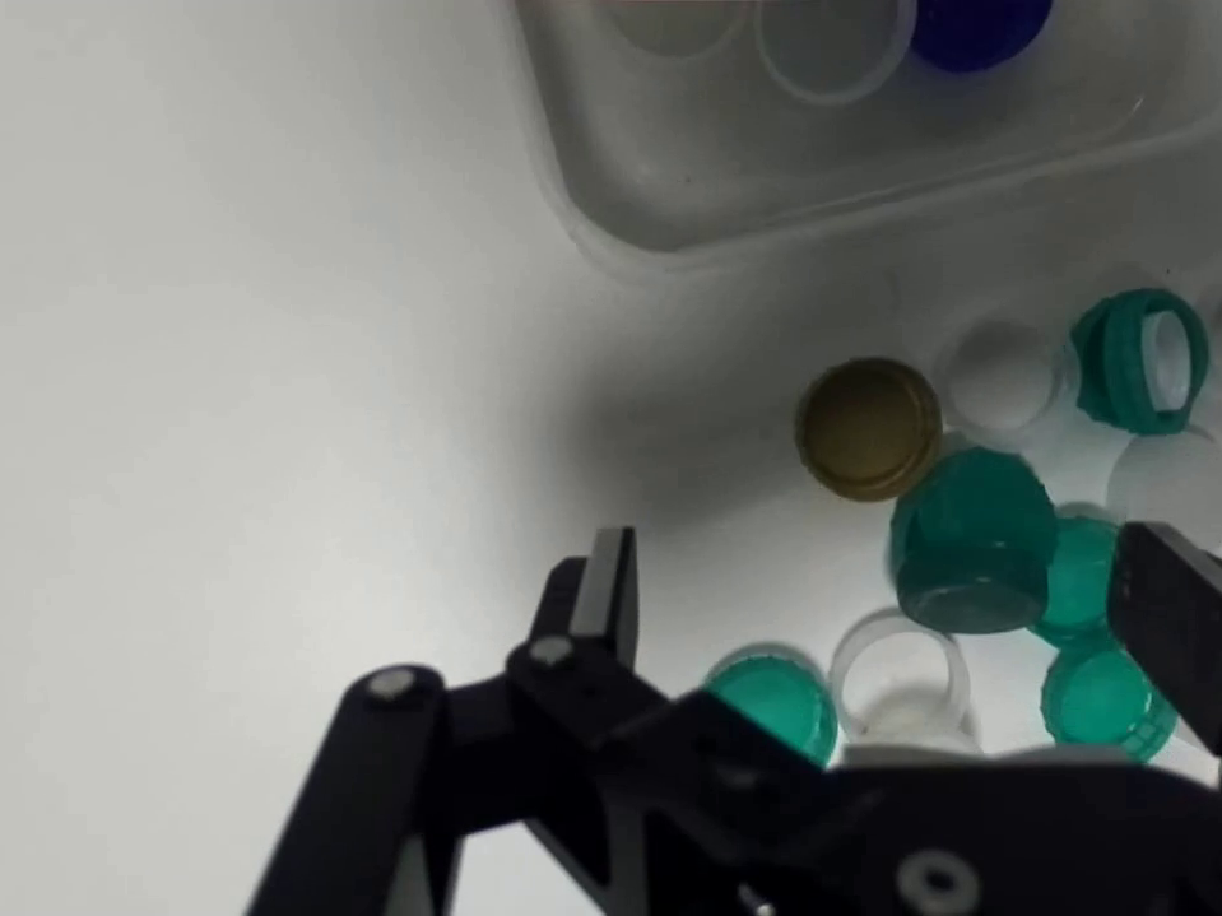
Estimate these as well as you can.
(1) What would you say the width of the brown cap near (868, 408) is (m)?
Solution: 0.041 meters
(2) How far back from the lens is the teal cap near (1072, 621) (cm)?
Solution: 26.3 centimeters
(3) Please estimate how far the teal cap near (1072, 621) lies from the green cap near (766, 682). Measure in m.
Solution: 0.095 meters
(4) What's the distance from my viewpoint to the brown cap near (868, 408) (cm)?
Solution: 24.2 centimeters
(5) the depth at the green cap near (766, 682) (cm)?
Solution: 25.0 centimeters
